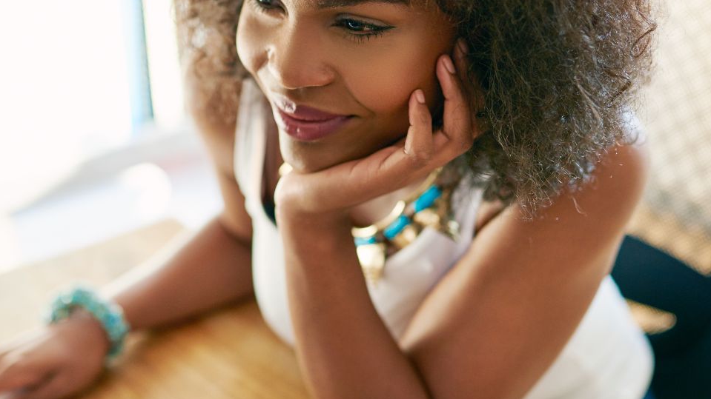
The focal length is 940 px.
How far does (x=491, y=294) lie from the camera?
36.2 inches

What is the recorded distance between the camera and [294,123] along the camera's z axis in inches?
34.4

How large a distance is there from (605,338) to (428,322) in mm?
266

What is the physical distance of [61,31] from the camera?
2.13 metres

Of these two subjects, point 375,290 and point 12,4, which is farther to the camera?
point 12,4

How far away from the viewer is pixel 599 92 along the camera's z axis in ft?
2.63

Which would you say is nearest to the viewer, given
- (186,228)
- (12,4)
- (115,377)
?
(115,377)

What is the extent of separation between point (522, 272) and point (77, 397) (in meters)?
0.48

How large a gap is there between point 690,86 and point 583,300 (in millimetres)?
345

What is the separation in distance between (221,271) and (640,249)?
52 centimetres

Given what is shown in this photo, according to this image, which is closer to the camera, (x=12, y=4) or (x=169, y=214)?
(x=12, y=4)

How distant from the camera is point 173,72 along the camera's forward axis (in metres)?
2.37

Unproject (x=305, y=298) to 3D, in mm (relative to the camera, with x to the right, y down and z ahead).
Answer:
(-49, 97, 924)

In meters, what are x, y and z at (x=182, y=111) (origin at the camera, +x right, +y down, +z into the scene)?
(-0.46, -0.23, 2.45)

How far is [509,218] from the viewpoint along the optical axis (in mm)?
915

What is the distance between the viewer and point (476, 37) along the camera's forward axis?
799 millimetres

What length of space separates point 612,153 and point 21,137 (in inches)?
65.4

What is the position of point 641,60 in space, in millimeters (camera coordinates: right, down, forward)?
(252, -123, 851)

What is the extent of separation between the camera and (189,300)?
3.61 ft

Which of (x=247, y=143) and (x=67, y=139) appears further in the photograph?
(x=67, y=139)

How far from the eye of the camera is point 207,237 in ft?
3.96

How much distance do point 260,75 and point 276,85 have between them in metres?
0.05

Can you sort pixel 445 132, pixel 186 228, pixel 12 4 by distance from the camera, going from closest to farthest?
pixel 445 132, pixel 186 228, pixel 12 4
